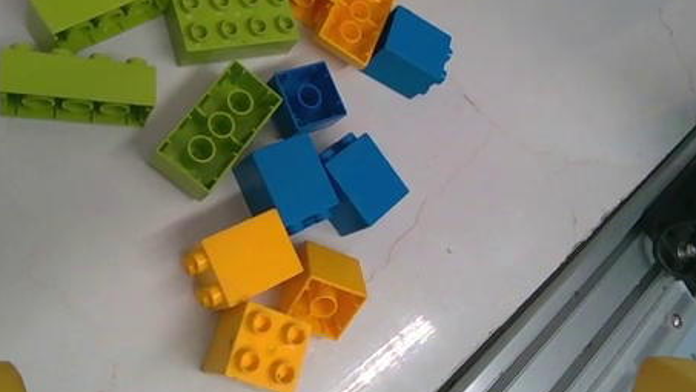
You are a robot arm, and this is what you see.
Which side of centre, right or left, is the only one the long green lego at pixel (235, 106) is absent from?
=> right
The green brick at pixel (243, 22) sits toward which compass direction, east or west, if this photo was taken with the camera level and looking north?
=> west
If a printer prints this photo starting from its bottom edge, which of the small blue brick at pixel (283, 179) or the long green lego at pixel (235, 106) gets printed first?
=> the small blue brick
